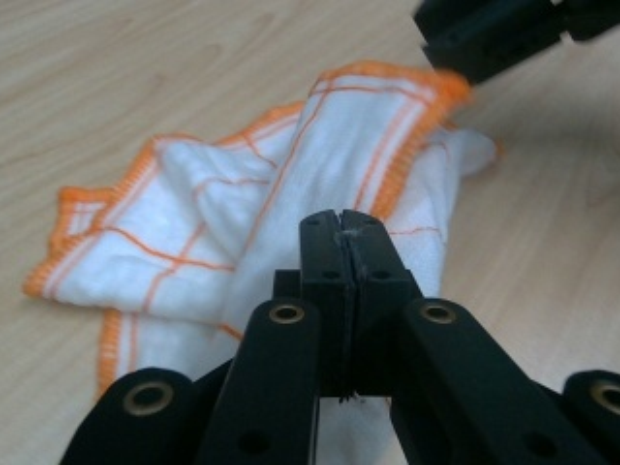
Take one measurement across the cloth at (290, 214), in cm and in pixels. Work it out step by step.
Physical size: about 20.2 cm
Edges: (51, 298), (494, 144)
Size in pixels = sqrt((494 - 51)^2 + (298 - 144)^2) = 469 px
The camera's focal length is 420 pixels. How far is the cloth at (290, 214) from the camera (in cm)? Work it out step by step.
Depth = focal length * physical size / size in pixels = 420 * 20.2 / 469 = 18.1 cm
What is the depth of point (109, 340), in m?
0.152
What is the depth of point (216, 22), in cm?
27.6
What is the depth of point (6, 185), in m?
0.193
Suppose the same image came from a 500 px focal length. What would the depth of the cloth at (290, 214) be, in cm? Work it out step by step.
Depth = focal length * physical size / size in pixels = 500 * 20.2 / 469 = 21.5 cm
